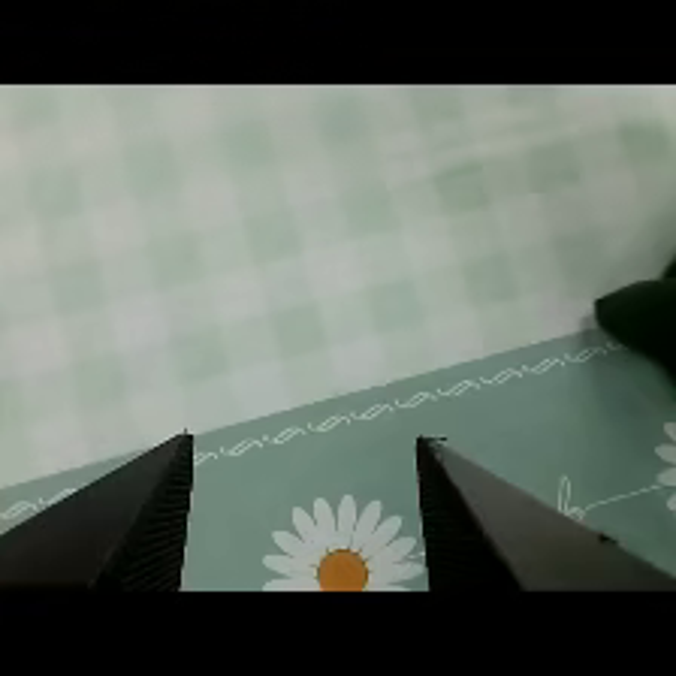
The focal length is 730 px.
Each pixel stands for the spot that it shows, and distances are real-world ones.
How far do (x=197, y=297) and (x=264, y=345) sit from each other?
6.3 centimetres

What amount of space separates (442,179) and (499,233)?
0.205 feet

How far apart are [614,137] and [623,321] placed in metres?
0.156

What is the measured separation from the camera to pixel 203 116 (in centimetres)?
57.2

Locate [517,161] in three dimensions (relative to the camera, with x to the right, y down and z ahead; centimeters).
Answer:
(16.1, -15.0, 57.8)

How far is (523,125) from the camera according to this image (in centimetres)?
58.1

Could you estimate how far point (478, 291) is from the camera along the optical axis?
56.6 cm

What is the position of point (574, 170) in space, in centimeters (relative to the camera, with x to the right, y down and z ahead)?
(20.7, -14.4, 57.9)

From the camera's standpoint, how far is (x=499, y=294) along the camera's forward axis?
1.857ft

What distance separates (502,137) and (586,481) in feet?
0.911

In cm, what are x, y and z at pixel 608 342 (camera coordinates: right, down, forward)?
(22.8, -0.6, 56.5)

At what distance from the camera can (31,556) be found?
0.075 meters

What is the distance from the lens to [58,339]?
549mm

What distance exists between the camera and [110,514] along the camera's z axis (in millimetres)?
86

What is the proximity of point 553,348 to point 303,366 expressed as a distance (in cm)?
19.5

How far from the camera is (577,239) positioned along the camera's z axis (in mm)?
573

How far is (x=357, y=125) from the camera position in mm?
576

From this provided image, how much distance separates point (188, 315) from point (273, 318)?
0.212ft
